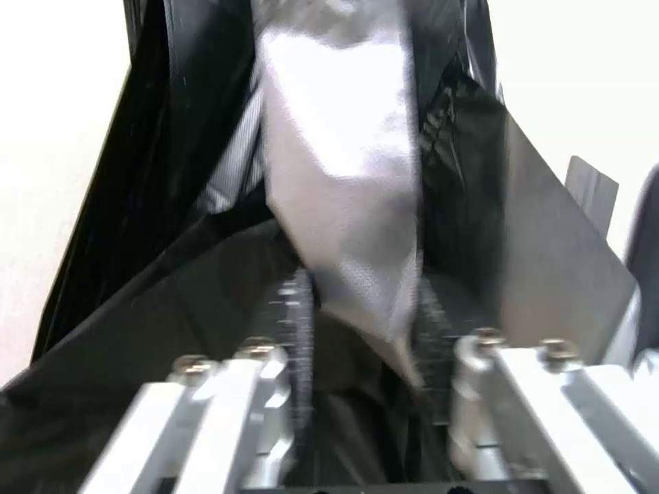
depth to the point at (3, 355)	22.2 centimetres.
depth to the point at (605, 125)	50.7 centimetres.
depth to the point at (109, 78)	22.4 centimetres.
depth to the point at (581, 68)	45.3 centimetres.
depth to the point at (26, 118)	20.8 centimetres.
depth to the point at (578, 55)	44.5 centimetres.
